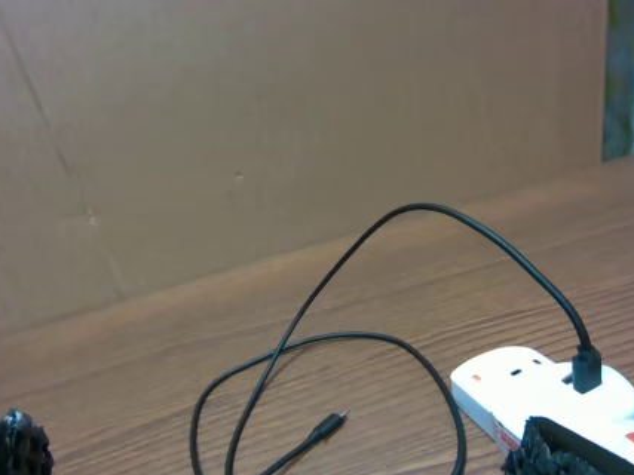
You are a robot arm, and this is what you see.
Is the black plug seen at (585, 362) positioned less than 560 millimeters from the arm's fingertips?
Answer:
Yes.
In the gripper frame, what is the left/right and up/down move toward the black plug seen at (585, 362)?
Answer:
160 millimeters right, 84 millimeters down.
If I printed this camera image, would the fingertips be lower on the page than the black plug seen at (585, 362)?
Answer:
Yes.
